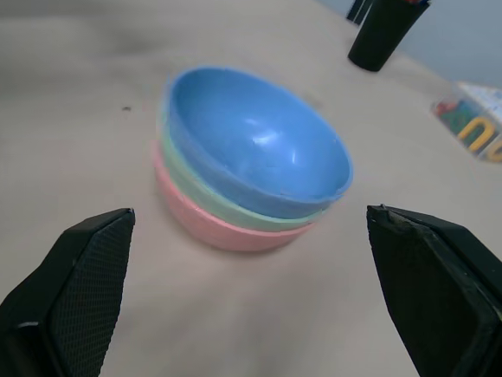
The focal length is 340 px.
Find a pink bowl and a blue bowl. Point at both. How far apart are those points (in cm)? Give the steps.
Pink bowl: pixel (209, 225), depth ≈ 22.5 cm
Blue bowl: pixel (254, 141), depth ≈ 30.5 cm
Difference across the image ≈ 7.5 cm
Depth difference = 30.5 - 22.5 = 8.0 cm
Straight-line distance = √(difference across the image² + depth difference²) = √(7.5² + 8.0²) = 11.0 cm
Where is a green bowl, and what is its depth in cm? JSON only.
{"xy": [209, 195], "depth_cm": 21.0}
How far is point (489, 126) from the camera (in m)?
0.471
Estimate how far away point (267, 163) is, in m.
0.300
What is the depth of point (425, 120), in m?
0.528
